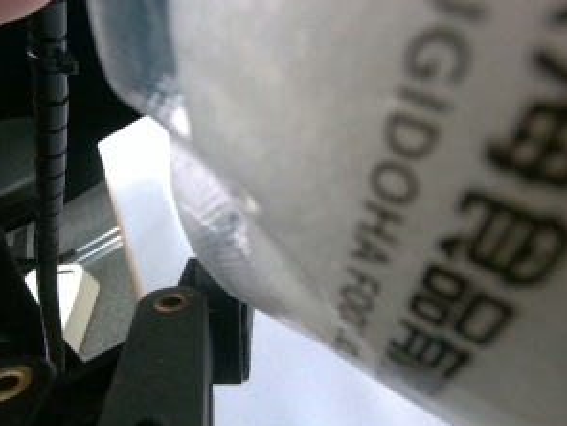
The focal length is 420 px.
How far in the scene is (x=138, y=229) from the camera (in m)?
0.304

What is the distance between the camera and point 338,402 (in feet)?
0.643

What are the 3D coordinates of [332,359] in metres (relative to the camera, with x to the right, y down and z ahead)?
(0.024, 0.074, 0.209)

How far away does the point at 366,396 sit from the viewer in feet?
0.637

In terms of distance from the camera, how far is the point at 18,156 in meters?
0.240

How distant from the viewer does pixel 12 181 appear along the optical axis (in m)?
0.227

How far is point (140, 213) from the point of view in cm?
31.4

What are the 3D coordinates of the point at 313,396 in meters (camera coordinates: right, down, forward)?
(0.014, 0.088, 0.201)

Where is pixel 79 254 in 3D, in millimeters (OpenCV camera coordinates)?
(-626, 126, 1263)

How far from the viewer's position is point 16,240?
136.7cm

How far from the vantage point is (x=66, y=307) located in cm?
104.5

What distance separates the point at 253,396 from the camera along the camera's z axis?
208 mm

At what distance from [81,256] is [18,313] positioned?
3.442ft
